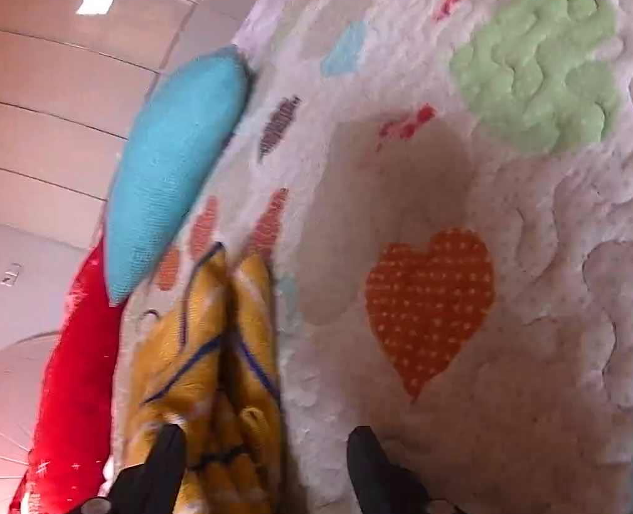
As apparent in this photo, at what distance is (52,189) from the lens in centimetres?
196.3

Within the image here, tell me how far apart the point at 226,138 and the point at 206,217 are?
143 mm

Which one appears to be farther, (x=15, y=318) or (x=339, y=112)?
(x=15, y=318)

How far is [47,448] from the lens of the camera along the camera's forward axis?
1.818 ft

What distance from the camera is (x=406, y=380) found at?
0.123 meters

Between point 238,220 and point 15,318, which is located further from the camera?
point 15,318

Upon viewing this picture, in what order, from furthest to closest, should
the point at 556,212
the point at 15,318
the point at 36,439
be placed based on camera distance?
the point at 15,318, the point at 36,439, the point at 556,212

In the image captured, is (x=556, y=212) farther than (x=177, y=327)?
No

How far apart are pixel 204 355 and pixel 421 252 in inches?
4.60

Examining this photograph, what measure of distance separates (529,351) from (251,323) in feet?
0.492

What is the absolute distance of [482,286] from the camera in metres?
0.112

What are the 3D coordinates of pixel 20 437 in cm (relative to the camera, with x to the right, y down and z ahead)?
(-126.5, 72.2, 115.2)

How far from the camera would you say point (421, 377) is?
0.118 meters

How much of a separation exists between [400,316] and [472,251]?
36 mm

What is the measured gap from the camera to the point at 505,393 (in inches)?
3.59

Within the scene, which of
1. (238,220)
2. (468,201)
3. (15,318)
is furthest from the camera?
(15,318)

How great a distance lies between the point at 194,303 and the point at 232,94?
13.61 inches

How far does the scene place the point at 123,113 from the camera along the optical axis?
5.964 ft

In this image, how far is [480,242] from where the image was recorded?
0.117 m

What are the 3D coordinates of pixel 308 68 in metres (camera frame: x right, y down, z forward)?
(-0.002, -0.174, 0.323)

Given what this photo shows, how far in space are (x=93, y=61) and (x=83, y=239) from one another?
121.0 centimetres

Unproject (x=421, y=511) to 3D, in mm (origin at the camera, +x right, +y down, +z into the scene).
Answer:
(25, 54, 70)

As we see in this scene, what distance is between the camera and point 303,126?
285 mm
